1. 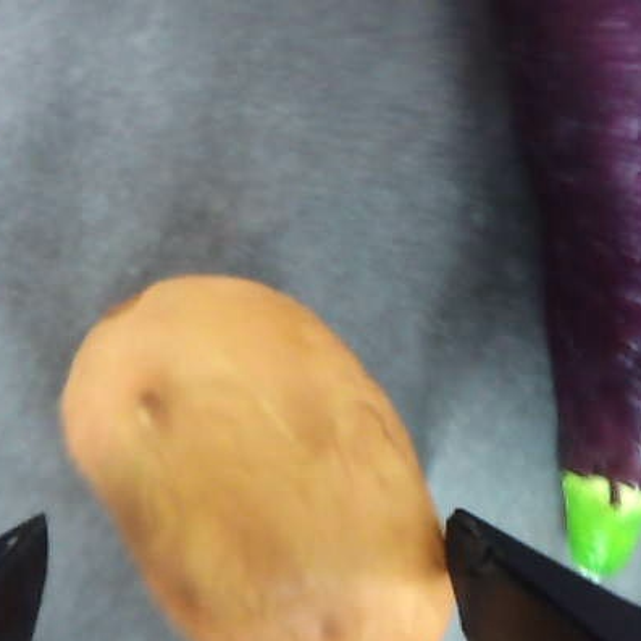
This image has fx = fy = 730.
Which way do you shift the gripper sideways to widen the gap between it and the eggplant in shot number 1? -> left
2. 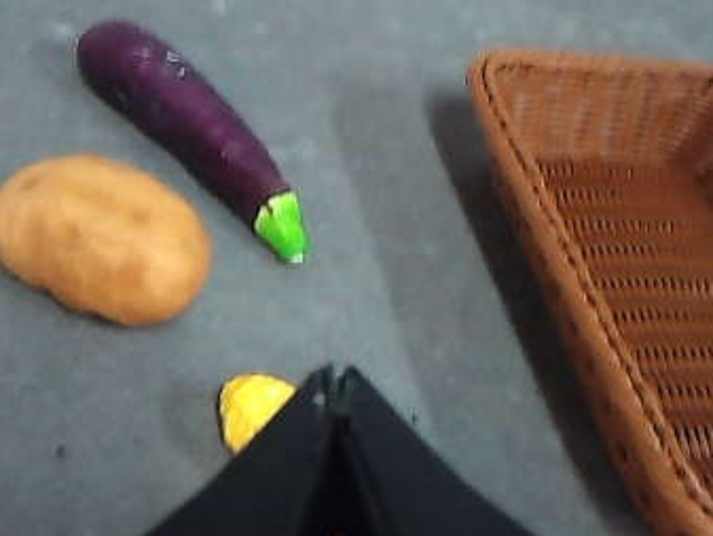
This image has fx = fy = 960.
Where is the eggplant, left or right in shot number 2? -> left
